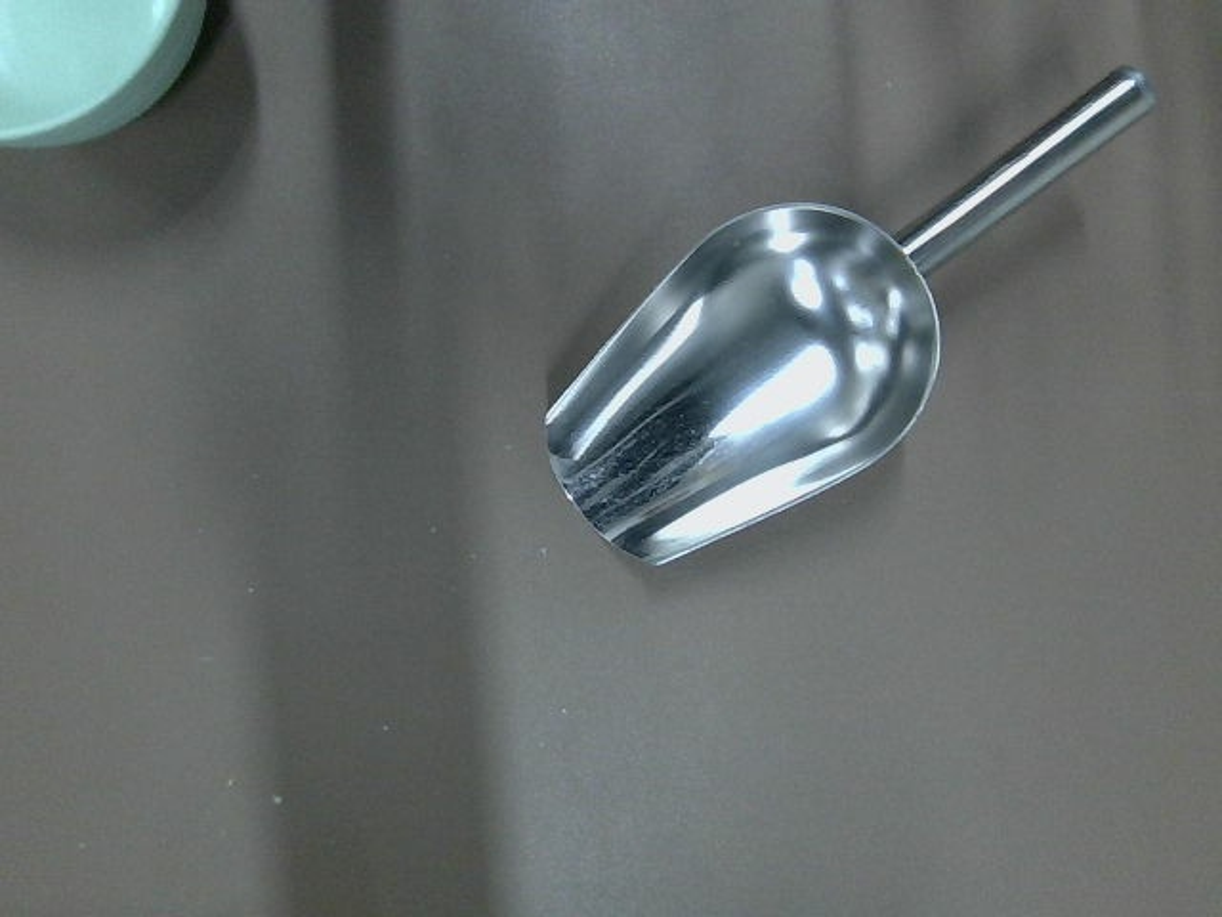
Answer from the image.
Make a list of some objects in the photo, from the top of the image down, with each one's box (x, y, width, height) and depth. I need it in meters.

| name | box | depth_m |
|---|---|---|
| light green bowl | [0, 0, 206, 147] | 0.334 |
| metal scoop | [546, 67, 607, 497] | 0.321 |

